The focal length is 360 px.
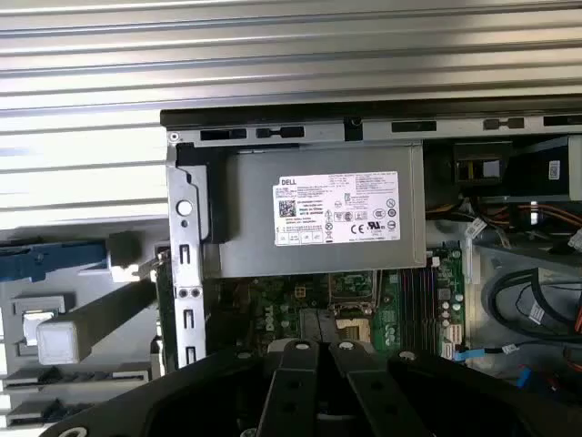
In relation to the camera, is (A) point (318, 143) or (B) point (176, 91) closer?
(A) point (318, 143)

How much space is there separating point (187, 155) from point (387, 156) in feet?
0.396

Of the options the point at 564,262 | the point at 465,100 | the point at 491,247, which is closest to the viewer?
the point at 465,100

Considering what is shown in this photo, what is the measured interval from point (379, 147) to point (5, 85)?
0.393m

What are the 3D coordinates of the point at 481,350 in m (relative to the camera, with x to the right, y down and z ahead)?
(0.192, 0.129, 0.360)

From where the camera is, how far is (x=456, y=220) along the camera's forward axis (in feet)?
1.196

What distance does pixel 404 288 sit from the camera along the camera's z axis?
36.6 centimetres

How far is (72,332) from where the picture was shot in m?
0.237

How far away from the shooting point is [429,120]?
0.211 meters

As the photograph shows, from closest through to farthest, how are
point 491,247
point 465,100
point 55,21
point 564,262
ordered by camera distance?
1. point 465,100
2. point 564,262
3. point 491,247
4. point 55,21

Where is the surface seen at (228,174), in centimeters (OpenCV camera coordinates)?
(-3.9, -3.0, 22.1)

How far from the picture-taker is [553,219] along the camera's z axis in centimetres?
36.5

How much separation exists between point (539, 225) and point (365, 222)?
25.7 cm

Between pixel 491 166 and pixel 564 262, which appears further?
pixel 564 262

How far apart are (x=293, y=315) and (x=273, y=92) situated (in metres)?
0.230

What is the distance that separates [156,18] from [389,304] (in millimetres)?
380

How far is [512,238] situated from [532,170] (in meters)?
0.110

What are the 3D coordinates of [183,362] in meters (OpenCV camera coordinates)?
(-0.064, 0.082, 0.210)

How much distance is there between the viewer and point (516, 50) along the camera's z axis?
0.369 meters

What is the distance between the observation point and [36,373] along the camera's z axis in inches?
14.31

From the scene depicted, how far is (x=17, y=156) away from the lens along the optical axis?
37.3 centimetres

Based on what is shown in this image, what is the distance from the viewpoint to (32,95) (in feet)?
1.214

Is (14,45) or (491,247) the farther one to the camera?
(14,45)
